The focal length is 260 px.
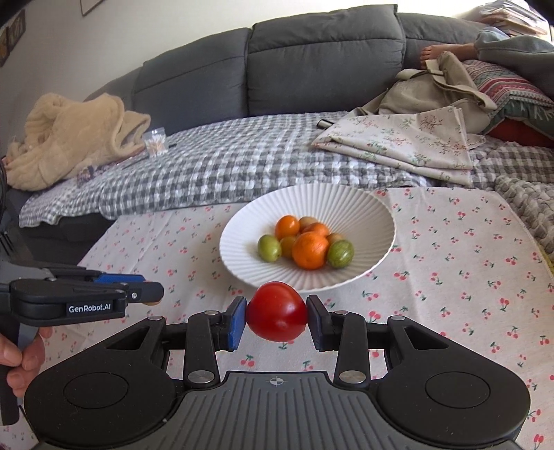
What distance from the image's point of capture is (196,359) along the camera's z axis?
64mm

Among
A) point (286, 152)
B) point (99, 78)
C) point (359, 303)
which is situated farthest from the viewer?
point (99, 78)

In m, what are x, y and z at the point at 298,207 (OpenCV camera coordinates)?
(0.032, -0.047, 0.378)

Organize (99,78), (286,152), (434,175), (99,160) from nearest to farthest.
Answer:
(434,175), (286,152), (99,160), (99,78)

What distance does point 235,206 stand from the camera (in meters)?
0.455

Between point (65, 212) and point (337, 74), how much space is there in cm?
100.5

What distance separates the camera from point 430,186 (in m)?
0.375

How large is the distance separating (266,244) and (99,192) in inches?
23.35

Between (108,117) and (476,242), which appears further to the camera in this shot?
(108,117)

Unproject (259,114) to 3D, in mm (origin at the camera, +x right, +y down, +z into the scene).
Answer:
(-67, -458, 869)

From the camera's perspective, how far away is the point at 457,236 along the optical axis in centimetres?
28.5

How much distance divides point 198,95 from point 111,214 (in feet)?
2.015

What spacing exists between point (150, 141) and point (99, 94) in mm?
918

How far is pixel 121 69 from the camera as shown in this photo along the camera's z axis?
41.49 inches

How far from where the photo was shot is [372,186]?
39.2 cm

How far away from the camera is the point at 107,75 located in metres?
1.079

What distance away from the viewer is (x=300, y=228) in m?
0.333

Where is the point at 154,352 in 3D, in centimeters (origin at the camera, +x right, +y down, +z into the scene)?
(-3.7, 3.5, 6.7)

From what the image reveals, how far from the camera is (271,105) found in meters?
0.831

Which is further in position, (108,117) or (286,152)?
(108,117)

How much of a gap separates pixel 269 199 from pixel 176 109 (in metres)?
0.825

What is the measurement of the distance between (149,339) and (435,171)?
45.1 cm

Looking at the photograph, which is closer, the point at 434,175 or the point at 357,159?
the point at 434,175
